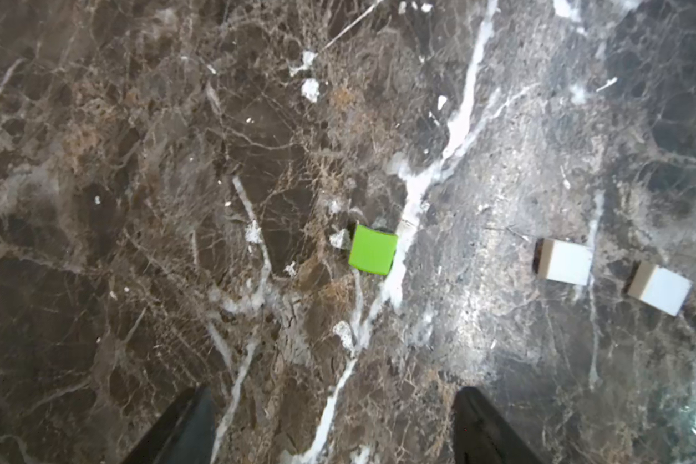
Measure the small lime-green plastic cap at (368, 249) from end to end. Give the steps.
Actual span: about 1.8 cm
Edge pixels: (351, 245), (393, 256)
Apparent span = sqrt((393 - 351)^2 + (256 - 245)^2) = 43 px
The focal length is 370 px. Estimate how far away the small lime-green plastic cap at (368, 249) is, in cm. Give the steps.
Distance from the camera = focal length * actual span / apparent span = 370 * 1.8 / 43 = 15.5 cm
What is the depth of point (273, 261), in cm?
16.6
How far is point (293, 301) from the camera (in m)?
0.17
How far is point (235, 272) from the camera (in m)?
0.17
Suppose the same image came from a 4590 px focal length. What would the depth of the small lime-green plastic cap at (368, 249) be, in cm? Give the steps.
Distance from the camera = focal length * actual span / apparent span = 4590 * 1.8 / 43 = 192.1 cm
